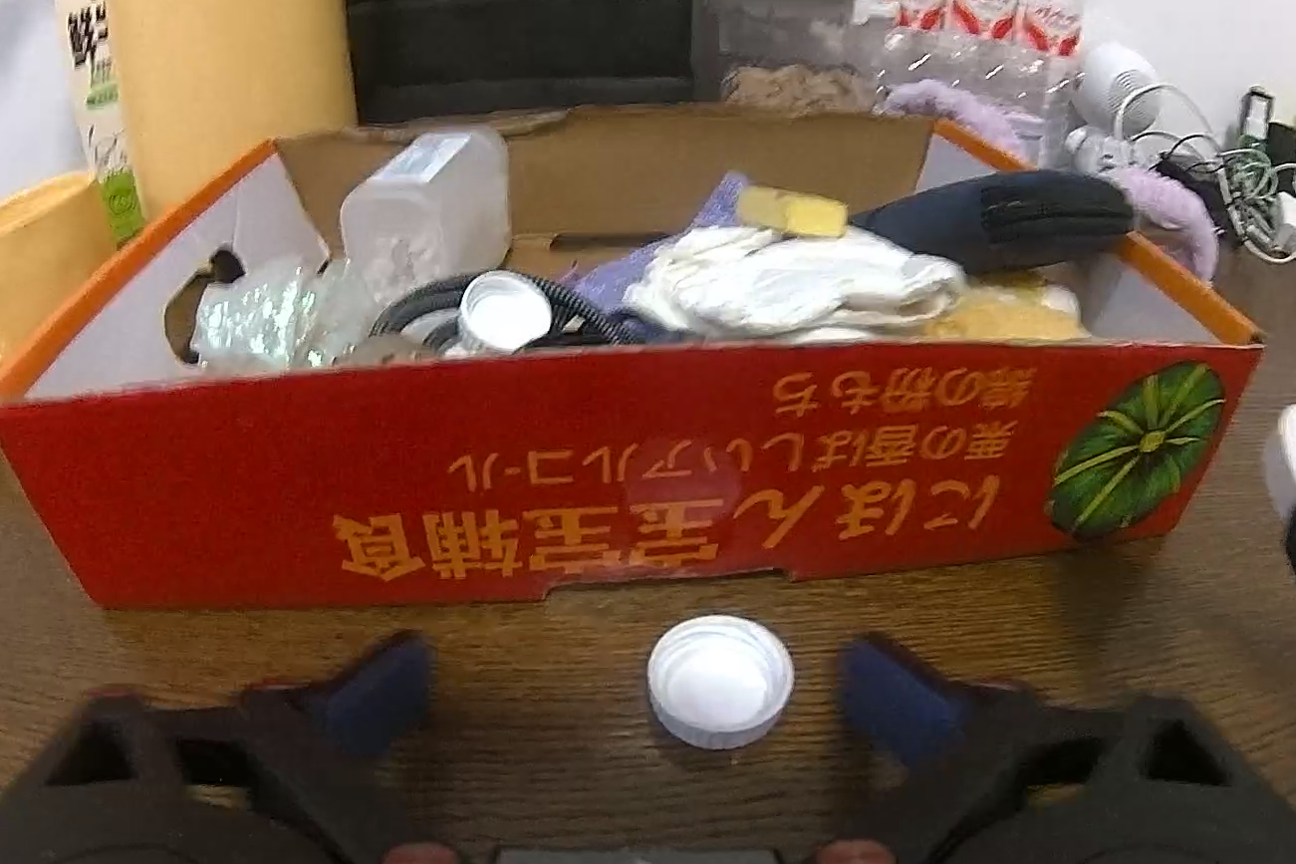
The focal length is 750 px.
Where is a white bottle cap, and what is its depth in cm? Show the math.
Location: (721, 683)
Opposite edges: (647, 682), (794, 682)
Span in the image = 794 - 647 = 147 px
Actual span ~ 3.0 cm
Distance from the camera = focal length * actual span / span in the image = 750 * 3.0 / 147 = 15.3 cm
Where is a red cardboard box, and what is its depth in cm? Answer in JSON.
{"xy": [548, 483], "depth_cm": 14.8}
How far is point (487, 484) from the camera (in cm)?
14.7
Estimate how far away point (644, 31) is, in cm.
40.7
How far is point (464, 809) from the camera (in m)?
0.13
